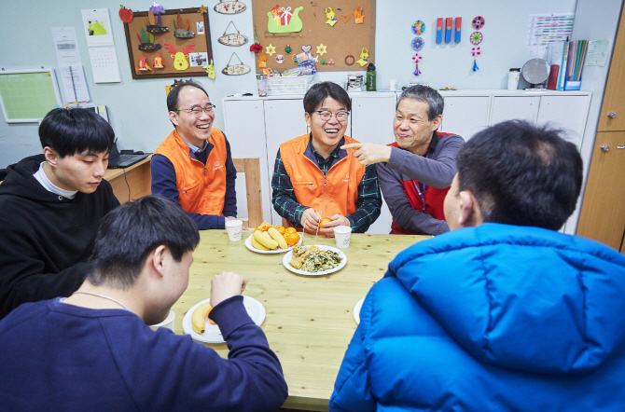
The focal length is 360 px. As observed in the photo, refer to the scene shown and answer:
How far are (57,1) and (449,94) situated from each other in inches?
157

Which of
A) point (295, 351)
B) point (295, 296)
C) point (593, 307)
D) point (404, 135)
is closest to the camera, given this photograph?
point (593, 307)

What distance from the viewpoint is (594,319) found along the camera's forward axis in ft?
1.82

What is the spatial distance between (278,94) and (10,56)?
9.57 ft

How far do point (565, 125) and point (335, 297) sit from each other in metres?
3.10

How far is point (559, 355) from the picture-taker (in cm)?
55

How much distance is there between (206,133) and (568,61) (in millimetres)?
3231

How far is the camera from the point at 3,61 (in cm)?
383

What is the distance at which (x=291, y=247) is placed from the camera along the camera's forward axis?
1665 mm

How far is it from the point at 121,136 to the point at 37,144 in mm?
970

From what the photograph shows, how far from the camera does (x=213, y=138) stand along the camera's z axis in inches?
95.3

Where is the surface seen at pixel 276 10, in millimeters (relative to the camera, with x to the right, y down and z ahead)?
(-353, -1922, 3531)

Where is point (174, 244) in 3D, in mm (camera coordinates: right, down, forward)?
(-335, 94, 873)

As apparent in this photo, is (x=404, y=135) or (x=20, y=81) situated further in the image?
(x=20, y=81)

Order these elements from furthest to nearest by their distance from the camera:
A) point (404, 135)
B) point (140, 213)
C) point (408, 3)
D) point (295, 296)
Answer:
point (408, 3) > point (404, 135) > point (295, 296) > point (140, 213)

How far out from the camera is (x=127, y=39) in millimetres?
3699

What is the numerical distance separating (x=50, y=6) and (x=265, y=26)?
7.25 ft

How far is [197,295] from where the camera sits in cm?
131

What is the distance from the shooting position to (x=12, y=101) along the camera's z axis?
393 cm

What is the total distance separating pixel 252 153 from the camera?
12.0 feet

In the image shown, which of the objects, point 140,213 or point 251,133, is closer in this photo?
point 140,213

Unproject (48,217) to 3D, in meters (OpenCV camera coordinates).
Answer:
(-1.01, 0.04, 1.38)

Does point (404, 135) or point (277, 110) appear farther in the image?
point (277, 110)
